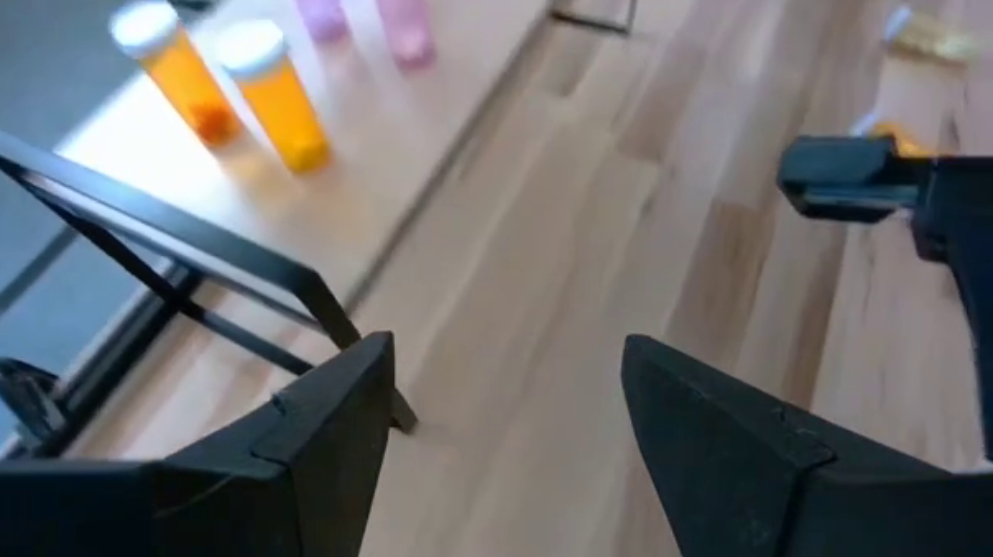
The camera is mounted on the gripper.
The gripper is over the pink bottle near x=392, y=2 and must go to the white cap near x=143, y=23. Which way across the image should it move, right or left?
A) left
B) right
A) left
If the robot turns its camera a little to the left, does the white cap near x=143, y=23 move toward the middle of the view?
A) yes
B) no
A) yes
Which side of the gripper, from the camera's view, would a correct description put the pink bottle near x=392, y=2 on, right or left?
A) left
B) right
A) left
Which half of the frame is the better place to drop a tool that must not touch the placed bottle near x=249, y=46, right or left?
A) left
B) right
B) right
